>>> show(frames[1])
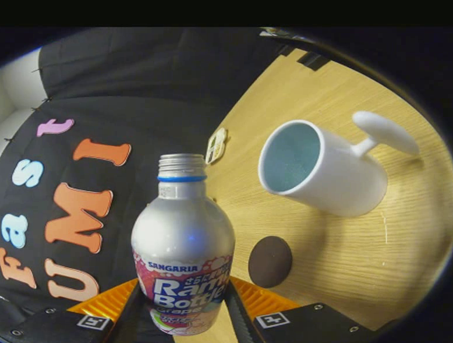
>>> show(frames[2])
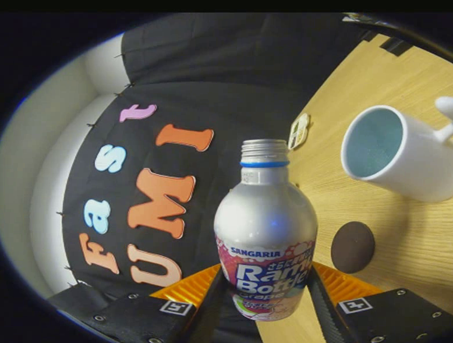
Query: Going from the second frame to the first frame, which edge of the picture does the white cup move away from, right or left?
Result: right
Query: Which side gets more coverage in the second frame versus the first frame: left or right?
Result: left
